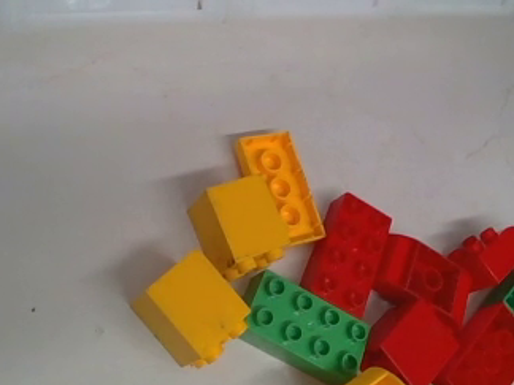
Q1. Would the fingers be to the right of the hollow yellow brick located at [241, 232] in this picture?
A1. yes

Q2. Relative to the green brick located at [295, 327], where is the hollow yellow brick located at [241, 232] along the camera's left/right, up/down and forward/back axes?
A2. left by 2.6 centimeters, up by 4.6 centimeters, back by 0.3 centimeters

